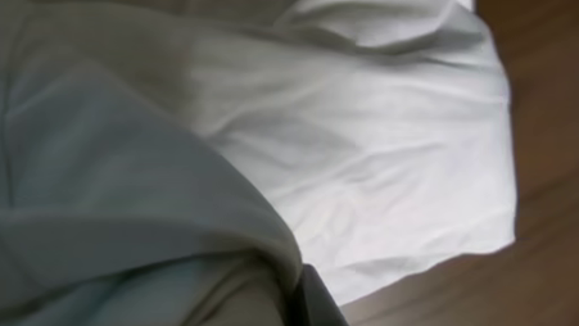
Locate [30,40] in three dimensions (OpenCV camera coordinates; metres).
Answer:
(-0.101, -0.048, 0.156)

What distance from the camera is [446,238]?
0.726ft

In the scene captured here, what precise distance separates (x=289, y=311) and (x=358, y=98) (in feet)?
0.420

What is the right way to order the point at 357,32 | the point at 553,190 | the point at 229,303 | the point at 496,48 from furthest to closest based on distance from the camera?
the point at 553,190 > the point at 496,48 > the point at 357,32 > the point at 229,303

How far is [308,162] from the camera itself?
0.619 feet

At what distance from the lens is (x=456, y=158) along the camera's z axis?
0.690 feet

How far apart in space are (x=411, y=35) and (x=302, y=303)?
158 millimetres

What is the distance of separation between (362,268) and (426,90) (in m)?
0.093

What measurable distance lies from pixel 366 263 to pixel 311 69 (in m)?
0.100

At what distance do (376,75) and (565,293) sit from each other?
18.2 centimetres

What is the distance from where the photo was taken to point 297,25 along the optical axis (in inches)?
7.22

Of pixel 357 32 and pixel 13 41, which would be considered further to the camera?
pixel 357 32

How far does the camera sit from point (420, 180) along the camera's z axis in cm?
20.7

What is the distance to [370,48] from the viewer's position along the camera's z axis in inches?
7.51

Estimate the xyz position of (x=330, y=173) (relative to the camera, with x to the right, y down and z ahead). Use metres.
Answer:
(0.018, 0.005, 0.193)

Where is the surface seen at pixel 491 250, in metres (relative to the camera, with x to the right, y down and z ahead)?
(0.110, 0.048, 0.234)

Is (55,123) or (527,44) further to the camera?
(527,44)

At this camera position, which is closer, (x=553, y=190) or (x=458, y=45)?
(x=458, y=45)

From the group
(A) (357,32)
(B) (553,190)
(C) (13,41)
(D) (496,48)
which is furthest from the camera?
(B) (553,190)

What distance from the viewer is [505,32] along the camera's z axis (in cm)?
21.5

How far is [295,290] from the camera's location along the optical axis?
0.262 feet

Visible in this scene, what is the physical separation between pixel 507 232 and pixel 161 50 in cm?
20.2

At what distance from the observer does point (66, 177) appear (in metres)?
0.160
